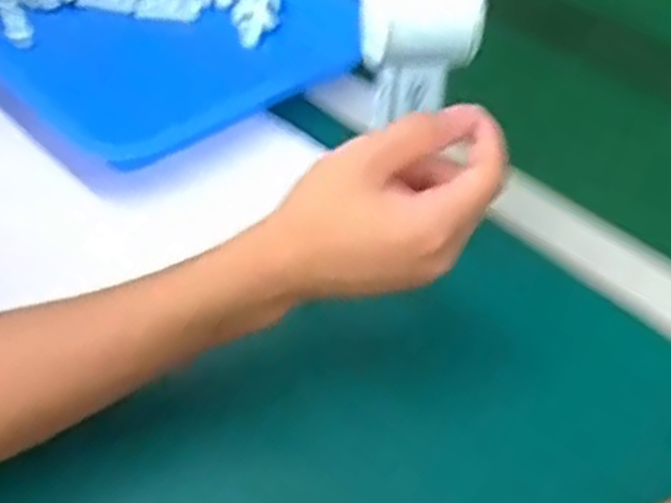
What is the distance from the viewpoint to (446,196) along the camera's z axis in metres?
0.422

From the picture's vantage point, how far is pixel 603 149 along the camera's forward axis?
973mm

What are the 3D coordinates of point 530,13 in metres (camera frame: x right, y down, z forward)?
(0.190, -0.232, 0.908)

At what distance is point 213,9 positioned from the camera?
0.775m

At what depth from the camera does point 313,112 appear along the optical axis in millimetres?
681

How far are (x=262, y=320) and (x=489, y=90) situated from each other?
0.555 m

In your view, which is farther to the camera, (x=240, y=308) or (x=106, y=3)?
(x=106, y=3)

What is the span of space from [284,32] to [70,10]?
0.177 m

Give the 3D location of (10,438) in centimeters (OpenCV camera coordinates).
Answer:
(-14.1, 8.1, 41.1)

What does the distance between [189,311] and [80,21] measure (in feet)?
1.397

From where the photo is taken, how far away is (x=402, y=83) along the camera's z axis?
0.542 meters

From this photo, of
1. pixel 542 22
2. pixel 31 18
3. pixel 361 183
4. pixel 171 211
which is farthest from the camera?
pixel 542 22

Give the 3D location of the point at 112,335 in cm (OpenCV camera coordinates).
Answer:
(-9.7, 3.6, 40.9)

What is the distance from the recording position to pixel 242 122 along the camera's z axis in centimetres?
65.7

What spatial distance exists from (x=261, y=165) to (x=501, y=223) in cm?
21.1

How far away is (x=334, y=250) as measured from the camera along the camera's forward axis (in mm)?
416

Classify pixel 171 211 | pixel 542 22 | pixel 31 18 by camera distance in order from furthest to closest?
pixel 542 22 > pixel 31 18 > pixel 171 211

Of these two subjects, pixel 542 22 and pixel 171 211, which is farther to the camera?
pixel 542 22

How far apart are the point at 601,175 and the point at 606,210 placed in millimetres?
37

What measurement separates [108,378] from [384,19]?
0.790ft

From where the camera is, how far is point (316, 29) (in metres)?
0.775

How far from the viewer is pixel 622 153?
0.976 m
